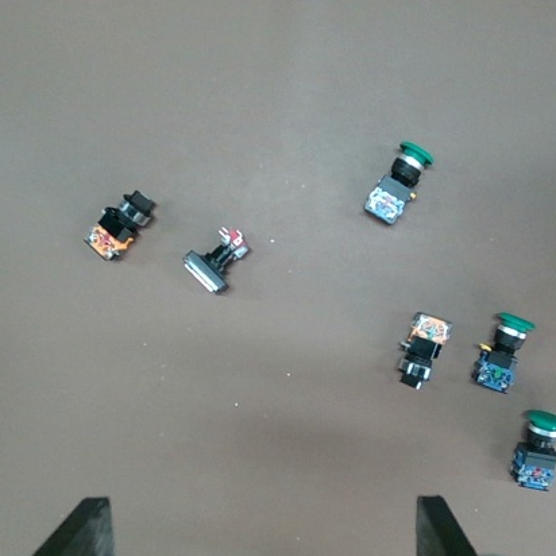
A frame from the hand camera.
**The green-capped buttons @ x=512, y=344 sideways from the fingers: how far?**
Right 233 millimetres.

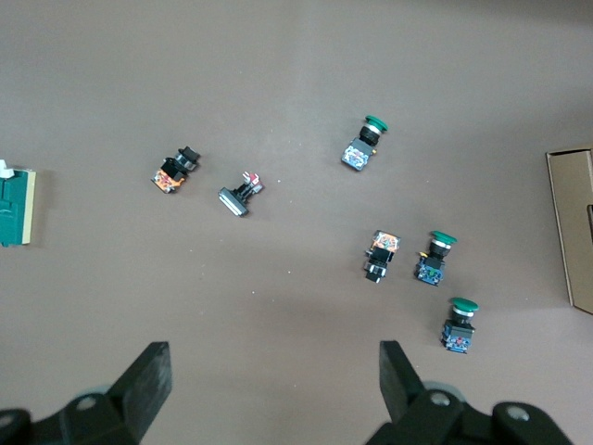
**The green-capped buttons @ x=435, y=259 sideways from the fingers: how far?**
Right 221 millimetres.

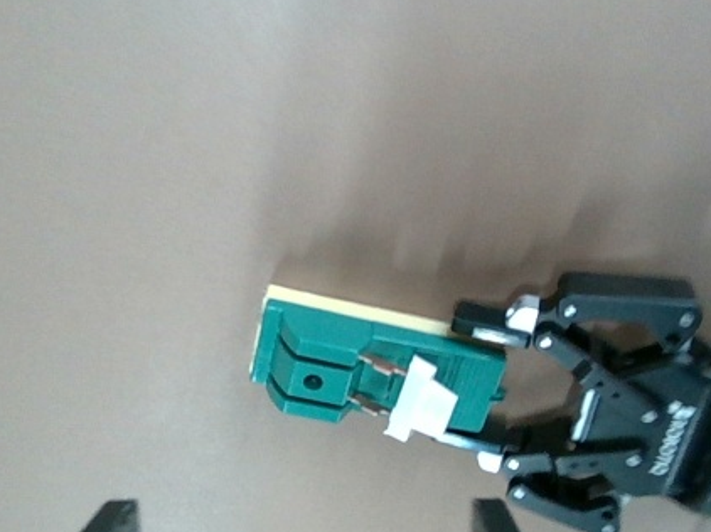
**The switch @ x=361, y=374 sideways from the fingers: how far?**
Right 18 millimetres.

